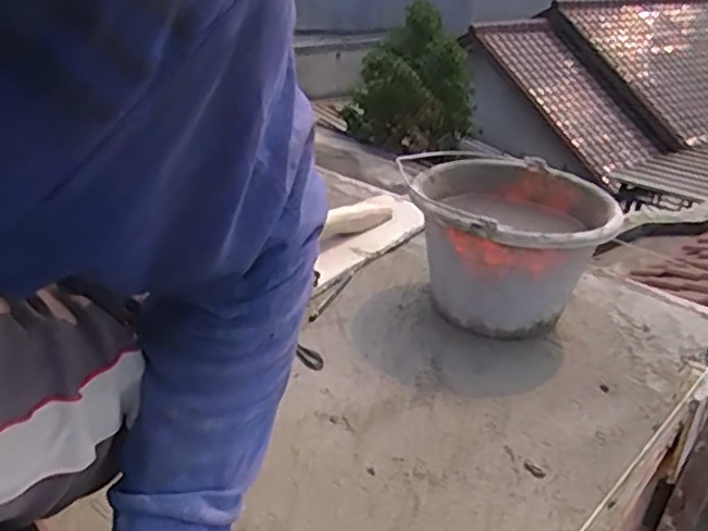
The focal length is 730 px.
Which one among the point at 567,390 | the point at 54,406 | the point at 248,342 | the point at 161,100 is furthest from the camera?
the point at 567,390

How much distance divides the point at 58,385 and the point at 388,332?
56.0 cm

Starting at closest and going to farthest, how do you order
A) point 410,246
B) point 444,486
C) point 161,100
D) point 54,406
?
point 161,100 < point 54,406 < point 444,486 < point 410,246

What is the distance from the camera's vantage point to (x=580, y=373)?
837mm

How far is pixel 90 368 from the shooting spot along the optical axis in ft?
1.232

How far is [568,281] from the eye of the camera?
827 mm

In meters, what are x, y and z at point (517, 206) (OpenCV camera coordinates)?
(0.206, -0.075, 0.928)

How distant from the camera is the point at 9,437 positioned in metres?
0.304

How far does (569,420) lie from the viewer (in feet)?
2.489

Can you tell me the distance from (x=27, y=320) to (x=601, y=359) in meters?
0.693

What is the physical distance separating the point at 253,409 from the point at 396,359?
416 millimetres

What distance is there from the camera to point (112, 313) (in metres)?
0.405

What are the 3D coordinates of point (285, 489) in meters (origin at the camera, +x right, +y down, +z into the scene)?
(-0.061, 0.200, 0.648)

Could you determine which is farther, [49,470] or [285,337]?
[285,337]

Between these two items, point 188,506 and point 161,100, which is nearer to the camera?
point 161,100

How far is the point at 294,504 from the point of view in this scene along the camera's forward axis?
2.079ft

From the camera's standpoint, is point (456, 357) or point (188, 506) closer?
point (188, 506)

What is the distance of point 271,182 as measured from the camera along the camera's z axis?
1.001 feet

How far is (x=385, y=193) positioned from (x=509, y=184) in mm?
301

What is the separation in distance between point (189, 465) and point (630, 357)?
627 mm

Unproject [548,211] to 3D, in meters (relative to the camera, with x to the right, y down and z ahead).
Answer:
(0.244, -0.067, 0.923)

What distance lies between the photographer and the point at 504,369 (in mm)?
830

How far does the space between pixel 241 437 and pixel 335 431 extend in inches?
12.08
